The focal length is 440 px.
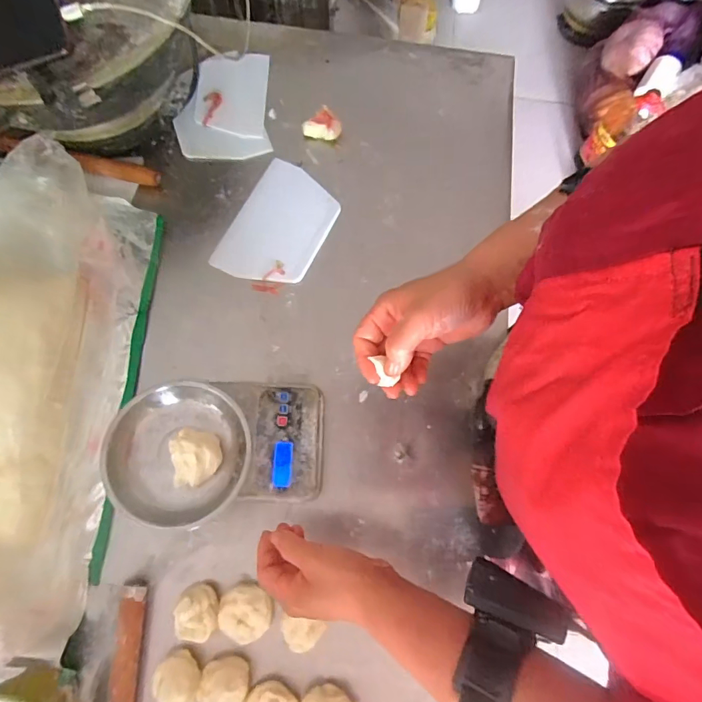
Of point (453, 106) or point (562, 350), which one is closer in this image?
point (562, 350)

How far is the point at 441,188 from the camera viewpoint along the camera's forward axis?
662 millimetres

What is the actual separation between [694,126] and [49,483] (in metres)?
0.629

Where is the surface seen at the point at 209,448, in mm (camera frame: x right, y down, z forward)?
(-150, 103, 463)

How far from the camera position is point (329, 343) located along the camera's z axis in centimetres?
58.6

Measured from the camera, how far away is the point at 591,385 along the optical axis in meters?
0.192

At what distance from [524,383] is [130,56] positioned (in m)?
0.520

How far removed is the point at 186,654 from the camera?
0.473m

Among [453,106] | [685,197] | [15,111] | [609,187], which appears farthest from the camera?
[453,106]

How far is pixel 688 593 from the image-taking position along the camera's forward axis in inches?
5.78

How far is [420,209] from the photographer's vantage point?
647 millimetres

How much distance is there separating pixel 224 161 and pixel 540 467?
63.1 centimetres

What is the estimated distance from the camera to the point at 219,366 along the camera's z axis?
57.3 cm

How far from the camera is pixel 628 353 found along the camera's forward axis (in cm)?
18.0

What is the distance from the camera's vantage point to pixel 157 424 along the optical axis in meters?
0.492

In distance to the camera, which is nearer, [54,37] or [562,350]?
[562,350]

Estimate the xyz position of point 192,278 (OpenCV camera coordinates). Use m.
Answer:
(-0.217, -0.100, 0.599)

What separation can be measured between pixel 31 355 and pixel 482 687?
55.5 centimetres

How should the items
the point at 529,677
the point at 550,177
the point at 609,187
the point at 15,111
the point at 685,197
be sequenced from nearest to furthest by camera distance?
the point at 685,197
the point at 609,187
the point at 529,677
the point at 15,111
the point at 550,177

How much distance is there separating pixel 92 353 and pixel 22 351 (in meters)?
0.072

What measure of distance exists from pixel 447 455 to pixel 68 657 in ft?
1.565

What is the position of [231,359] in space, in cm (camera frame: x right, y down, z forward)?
(-15.7, 1.1, 57.6)

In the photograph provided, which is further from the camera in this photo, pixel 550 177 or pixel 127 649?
pixel 550 177
